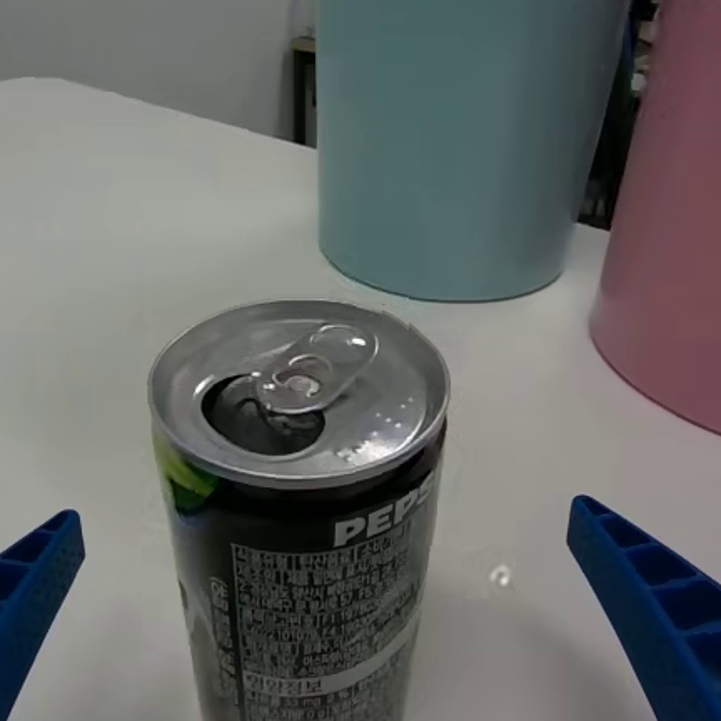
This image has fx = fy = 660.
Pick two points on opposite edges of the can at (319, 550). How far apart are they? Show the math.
Actual span ≈ 4.7 cm
Edge pixels: (174, 550), (429, 550)
Apparent span = 429 − 174 = 255 px
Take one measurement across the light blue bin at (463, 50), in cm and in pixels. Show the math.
Actual span ≈ 14.4 cm
Edge pixels: (316, 50), (620, 50)
Apparent span = 620 − 316 = 304 px
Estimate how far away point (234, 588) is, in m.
0.110
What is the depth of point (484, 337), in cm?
31.6
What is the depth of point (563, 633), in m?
0.185
